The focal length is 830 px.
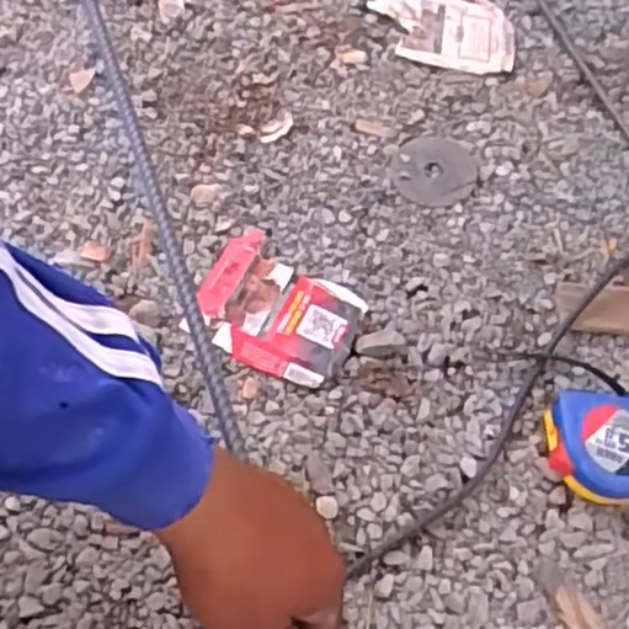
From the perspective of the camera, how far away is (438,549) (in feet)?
1.710

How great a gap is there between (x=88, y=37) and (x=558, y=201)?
1.322 ft

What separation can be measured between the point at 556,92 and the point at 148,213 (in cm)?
35.7

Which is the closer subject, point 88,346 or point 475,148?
point 88,346

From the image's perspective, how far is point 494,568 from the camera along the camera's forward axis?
0.516 m

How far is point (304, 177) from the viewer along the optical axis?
0.642 meters

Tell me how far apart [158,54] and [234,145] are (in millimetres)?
112

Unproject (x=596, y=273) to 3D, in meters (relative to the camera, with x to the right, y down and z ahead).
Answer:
(0.208, -0.030, 0.614)

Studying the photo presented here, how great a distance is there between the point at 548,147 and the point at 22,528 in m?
0.483

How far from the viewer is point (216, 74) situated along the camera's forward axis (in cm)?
68.4

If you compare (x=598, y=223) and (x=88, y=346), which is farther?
(x=598, y=223)

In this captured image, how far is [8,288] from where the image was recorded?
0.283 metres

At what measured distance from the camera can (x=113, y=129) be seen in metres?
0.647

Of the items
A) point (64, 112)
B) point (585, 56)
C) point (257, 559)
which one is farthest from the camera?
point (585, 56)

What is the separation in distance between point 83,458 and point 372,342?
0.984ft

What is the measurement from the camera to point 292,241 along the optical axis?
617 mm

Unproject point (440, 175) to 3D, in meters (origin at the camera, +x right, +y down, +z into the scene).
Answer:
(0.097, -0.108, 0.647)

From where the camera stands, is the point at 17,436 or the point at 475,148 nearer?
the point at 17,436

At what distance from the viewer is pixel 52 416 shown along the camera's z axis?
0.290 metres

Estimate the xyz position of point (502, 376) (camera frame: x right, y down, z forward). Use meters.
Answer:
(0.131, 0.043, 0.578)

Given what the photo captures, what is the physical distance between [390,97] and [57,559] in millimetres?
434

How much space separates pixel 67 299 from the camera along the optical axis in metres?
0.319

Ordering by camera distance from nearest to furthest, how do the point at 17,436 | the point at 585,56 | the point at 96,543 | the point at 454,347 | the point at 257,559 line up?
the point at 17,436, the point at 257,559, the point at 96,543, the point at 454,347, the point at 585,56
